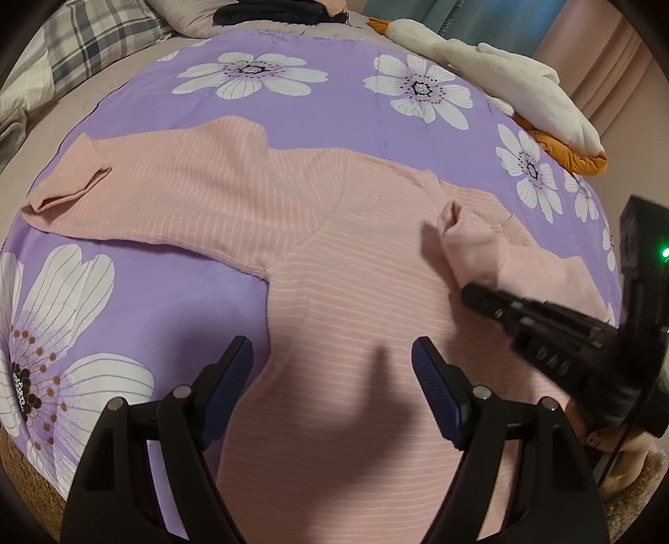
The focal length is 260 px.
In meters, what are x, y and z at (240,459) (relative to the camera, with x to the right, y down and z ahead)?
(-0.048, 0.094, 0.098)

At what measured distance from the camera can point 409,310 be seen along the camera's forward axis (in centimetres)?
16.8

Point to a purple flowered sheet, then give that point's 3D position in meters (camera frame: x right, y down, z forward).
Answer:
(317, 117), at (-0.022, -0.191, 0.271)

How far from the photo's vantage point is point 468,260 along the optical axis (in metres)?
0.169

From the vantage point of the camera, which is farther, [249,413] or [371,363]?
[371,363]

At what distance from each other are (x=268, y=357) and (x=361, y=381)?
0.055 m

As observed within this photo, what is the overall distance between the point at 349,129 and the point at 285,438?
1.022 feet

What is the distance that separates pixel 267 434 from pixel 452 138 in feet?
1.473

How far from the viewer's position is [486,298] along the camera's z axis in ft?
0.495

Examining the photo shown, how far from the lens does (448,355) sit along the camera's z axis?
0.163m

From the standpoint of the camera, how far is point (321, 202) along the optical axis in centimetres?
19.1

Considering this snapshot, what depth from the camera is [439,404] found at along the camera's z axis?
0.251 ft

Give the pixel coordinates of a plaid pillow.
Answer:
[84, 45]

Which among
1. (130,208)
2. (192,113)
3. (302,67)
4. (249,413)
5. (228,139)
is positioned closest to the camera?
(249,413)

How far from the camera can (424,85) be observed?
0.395m

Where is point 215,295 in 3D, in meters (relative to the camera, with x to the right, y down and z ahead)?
(-0.071, 0.013, 0.141)

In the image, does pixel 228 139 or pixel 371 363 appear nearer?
pixel 371 363

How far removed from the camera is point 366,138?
10.88 inches

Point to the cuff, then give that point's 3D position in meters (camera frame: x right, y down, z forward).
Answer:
(460, 238), at (0.092, -0.026, 0.174)

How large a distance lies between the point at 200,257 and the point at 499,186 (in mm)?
416
